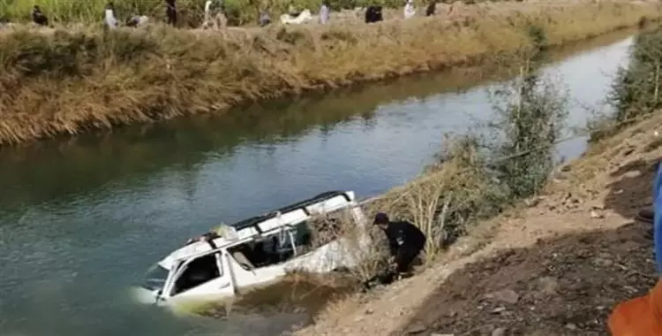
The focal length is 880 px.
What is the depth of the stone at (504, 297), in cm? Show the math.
Endpoints: (485, 294), (518, 300)
Real span ≈ 29.7 cm
Span in pixels = √((518 - 485)² + (300 - 294)²) = 34 px
Distance from the camera = focal length · real span / span in pixels = 880 · 29.7 / 34 = 768.7 cm
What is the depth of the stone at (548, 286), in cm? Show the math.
Endpoints: (538, 285), (558, 285)
Real span ≈ 17.5 cm
Span in pixels = 558 - 538 = 20 px
Distance from the camera = focal length · real span / span in pixels = 880 · 17.5 / 20 = 770.0 cm
